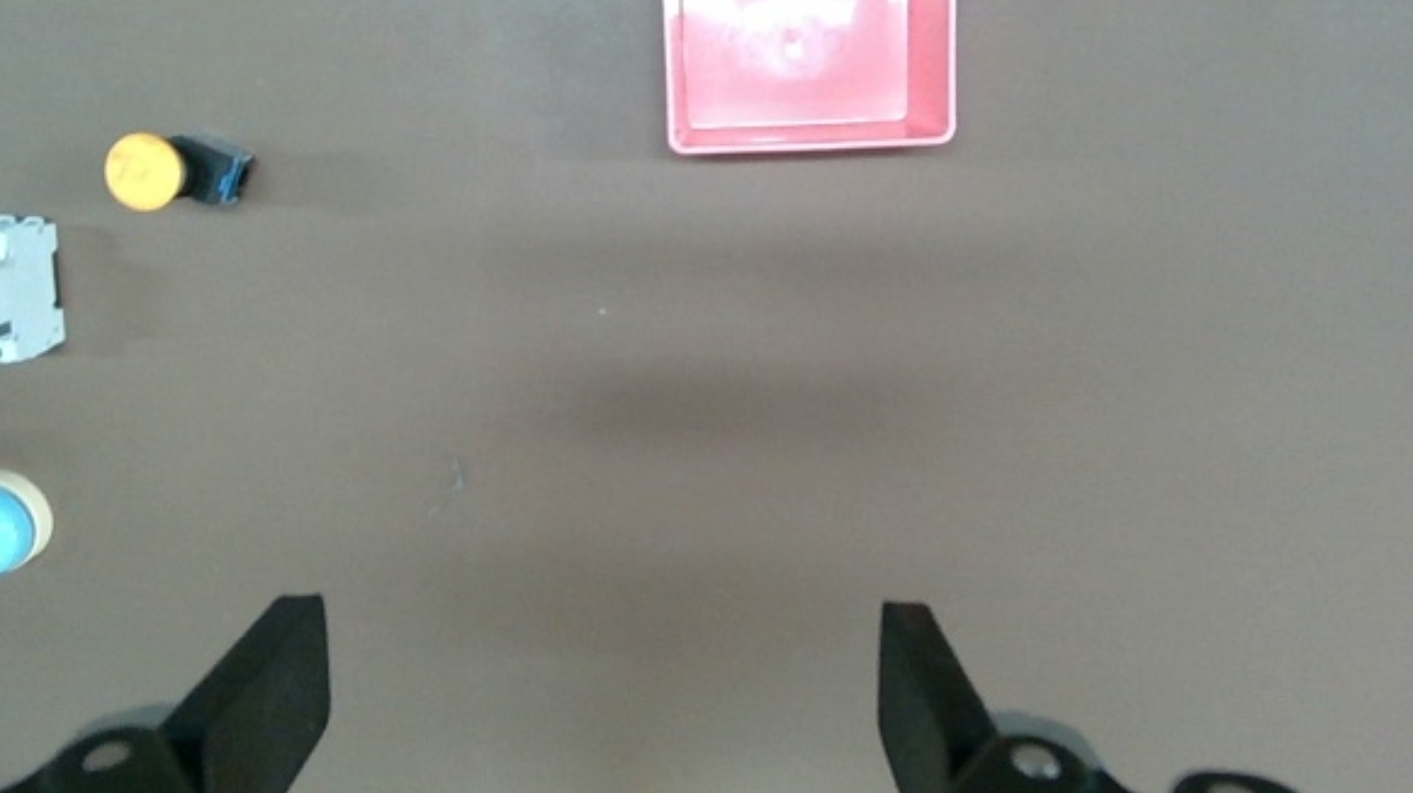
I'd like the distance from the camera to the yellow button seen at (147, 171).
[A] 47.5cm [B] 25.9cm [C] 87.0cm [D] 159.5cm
[A]
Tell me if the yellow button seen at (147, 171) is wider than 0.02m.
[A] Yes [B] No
[A]
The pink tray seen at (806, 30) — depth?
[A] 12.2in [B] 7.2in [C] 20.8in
[C]
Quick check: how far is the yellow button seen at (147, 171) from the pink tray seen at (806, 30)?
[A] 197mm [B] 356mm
[B]
